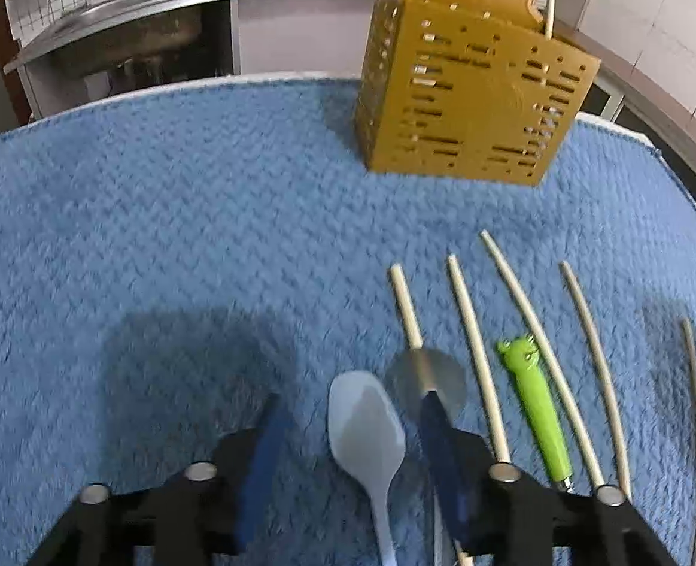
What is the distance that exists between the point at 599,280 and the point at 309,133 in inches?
9.91

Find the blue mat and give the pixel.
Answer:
[112, 241]

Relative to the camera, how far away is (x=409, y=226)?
0.757 ft

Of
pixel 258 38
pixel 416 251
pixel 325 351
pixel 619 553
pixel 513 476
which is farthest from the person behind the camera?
pixel 258 38

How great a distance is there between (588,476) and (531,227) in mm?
177

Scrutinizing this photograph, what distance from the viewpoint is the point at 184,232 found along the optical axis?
8.22 inches

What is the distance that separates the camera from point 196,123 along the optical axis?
0.278 m

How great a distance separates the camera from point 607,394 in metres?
0.174

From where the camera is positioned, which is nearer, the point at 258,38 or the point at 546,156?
the point at 546,156

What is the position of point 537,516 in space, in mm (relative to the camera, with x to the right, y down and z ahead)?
(39, 47, 58)

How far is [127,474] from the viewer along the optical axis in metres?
0.128

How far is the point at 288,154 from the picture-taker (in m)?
0.260

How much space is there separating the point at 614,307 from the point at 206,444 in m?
0.273

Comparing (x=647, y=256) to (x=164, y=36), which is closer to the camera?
(x=647, y=256)

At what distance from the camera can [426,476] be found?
145 mm

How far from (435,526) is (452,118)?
23.7 centimetres

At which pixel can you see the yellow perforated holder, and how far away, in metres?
[471, 92], 0.208 metres

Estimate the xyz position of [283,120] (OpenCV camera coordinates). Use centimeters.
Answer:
(-5.4, -13.7, 28.7)

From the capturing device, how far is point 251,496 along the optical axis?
0.073m
